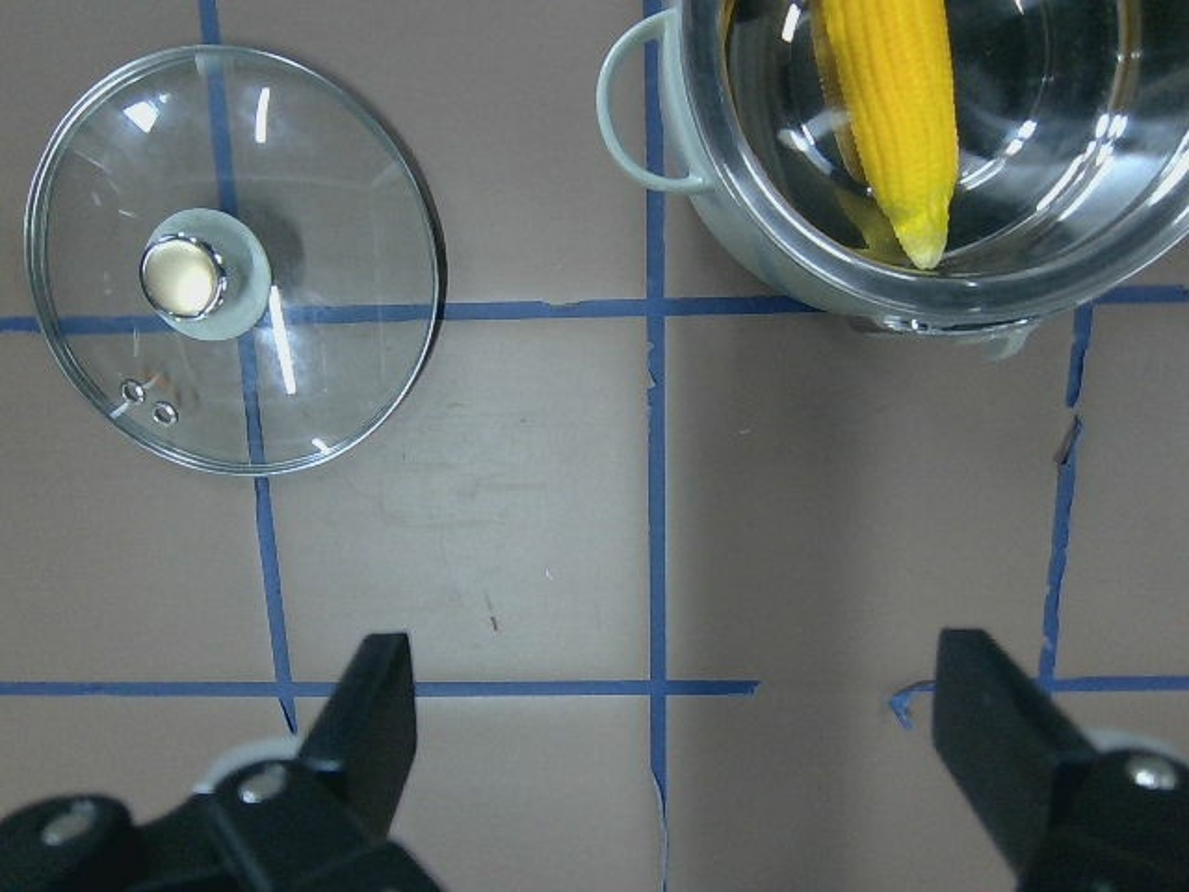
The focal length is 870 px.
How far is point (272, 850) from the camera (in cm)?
8.7
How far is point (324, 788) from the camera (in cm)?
10.4
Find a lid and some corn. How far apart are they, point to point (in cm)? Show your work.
Lid: pixel (318, 354), depth ≈ 50.3 cm
Corn: pixel (890, 112), depth ≈ 37.9 cm
Difference across the image ≈ 30.6 cm
Depth difference = 50.3 − 37.9 = 12.4 cm
Straight-line distance = √(difference across the image² + depth difference²) = √(30.6² + 12.4²) = 33.0 cm
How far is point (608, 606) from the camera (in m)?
0.53
